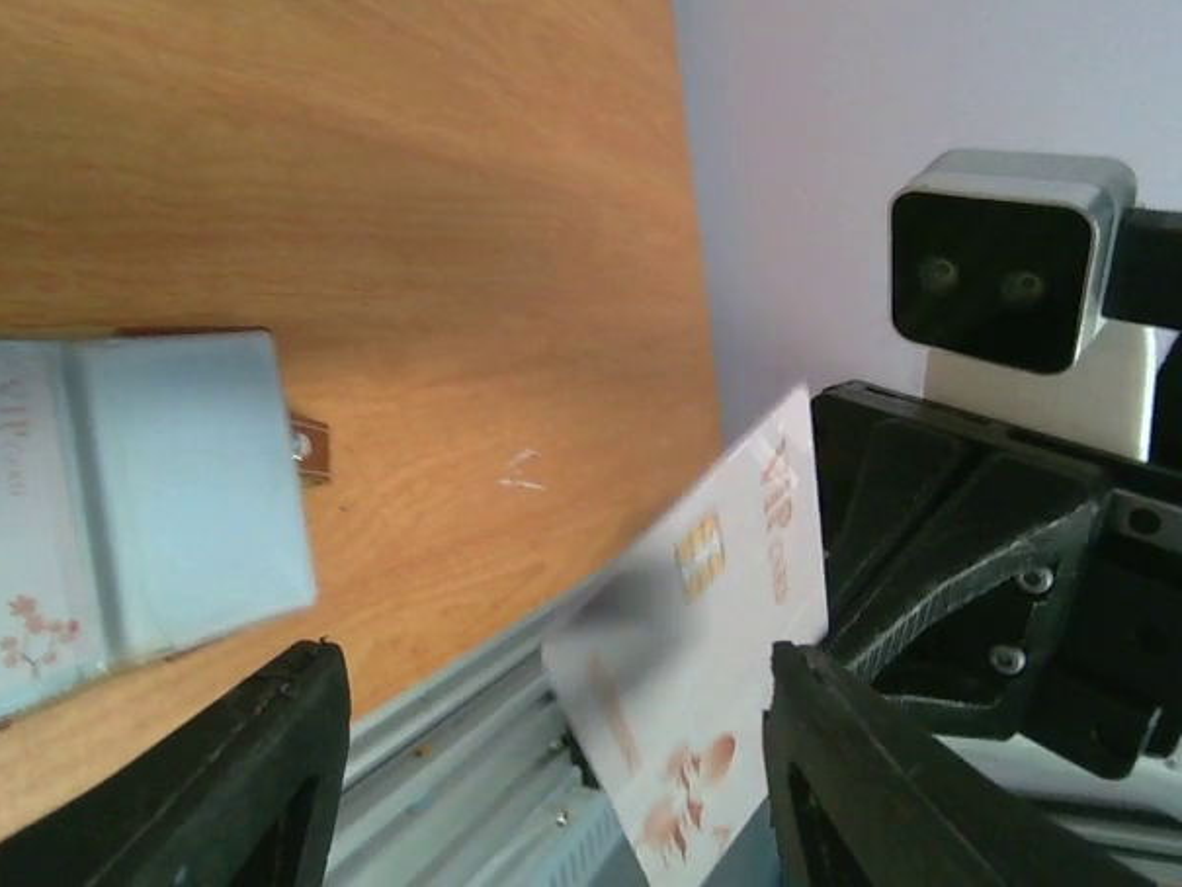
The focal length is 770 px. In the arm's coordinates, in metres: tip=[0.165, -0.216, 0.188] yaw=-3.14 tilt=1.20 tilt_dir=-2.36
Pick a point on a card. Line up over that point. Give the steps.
Card: at (659, 667)
Where the gripper would land: (555, 683)
Gap right in the image ≈ 0.015 m
Gap up in the image ≈ 0.002 m
Image right, in the arm's axes = (cos(yaw), sin(yaw)) = (cos(-3.14), sin(-3.14)) = (-1.000, -0.002)
Image up, in the arm's axes = (-sin(yaw), cos(yaw)) = (0.002, -1.000)
Move = gap right · image right + gap up · image up = 0.015 · (-1.000, -0.002) + 0.002 · (0.002, -1.000) = (-0.015, -0.002) m
New position = tip + move = (0.165, -0.216) + (-0.015, -0.002) = (0.150, -0.218) m
Length of the move = √((-0.015)² + (-0.002)²) = 0.015 m
Already lined up (within 0.02 m)? 0.015 < 0.02, so yes
